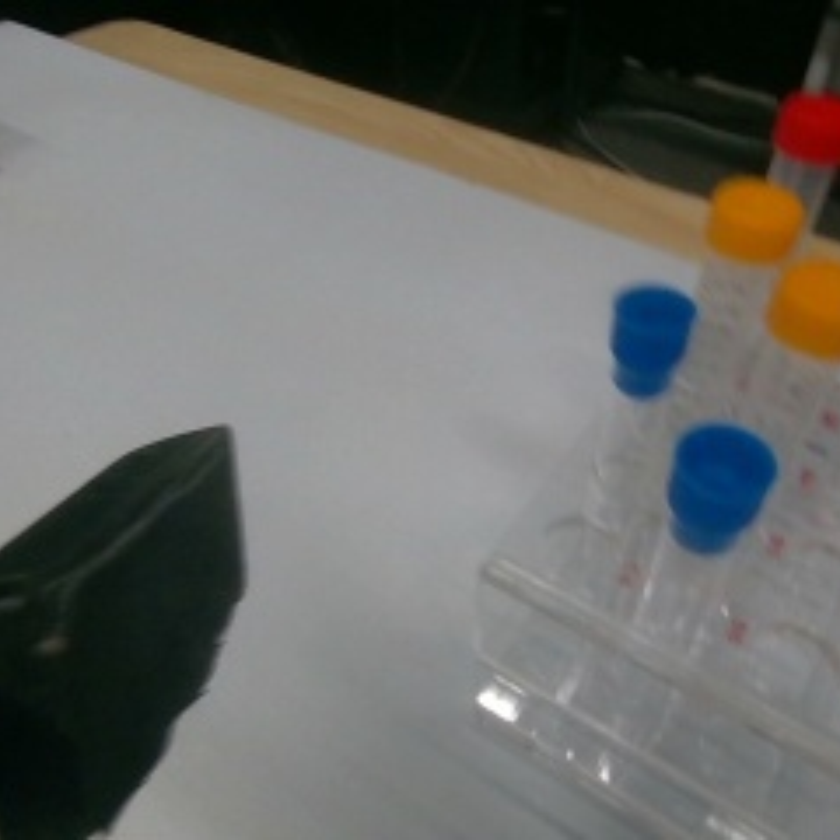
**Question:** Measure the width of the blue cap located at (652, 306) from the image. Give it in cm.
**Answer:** roughly 1.4 cm

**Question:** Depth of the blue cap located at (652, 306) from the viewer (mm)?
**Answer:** roughly 148 mm

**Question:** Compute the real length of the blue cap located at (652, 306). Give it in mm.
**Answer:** roughly 23 mm

